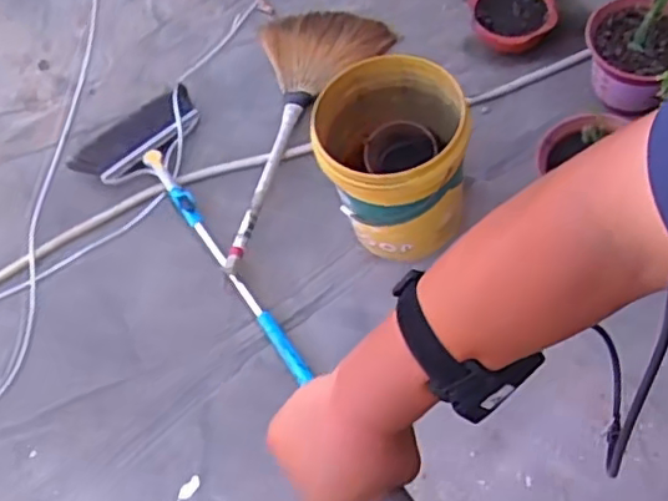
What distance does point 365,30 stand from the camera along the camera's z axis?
1.776m

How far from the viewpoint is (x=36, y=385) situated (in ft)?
5.021

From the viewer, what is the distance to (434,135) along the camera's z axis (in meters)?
1.539

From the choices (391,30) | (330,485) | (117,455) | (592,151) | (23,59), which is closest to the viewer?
(592,151)

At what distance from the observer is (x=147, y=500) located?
1.399 m

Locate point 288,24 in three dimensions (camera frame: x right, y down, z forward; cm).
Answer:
(-11.3, -58.7, 189.7)

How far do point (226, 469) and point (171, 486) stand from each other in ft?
0.349

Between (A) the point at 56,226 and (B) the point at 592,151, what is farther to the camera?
(A) the point at 56,226

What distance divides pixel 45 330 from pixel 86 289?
11.7 cm

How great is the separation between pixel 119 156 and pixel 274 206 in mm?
404

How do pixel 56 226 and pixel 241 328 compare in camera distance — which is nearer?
pixel 241 328

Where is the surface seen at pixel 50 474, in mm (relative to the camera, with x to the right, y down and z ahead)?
(-536, 429, 1435)

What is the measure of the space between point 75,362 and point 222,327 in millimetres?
302

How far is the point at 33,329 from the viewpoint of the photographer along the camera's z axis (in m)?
1.600

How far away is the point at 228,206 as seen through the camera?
1656mm

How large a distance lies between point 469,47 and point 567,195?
59.35 inches

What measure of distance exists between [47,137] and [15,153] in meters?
0.088

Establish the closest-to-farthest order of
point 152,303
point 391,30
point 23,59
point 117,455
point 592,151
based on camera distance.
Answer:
point 592,151
point 117,455
point 152,303
point 391,30
point 23,59

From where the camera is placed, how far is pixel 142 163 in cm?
173.6

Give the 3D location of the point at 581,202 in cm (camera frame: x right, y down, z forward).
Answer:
(12.2, -2.4, 34.0)

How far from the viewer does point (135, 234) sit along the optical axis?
166.1cm

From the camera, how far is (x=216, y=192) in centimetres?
167.2
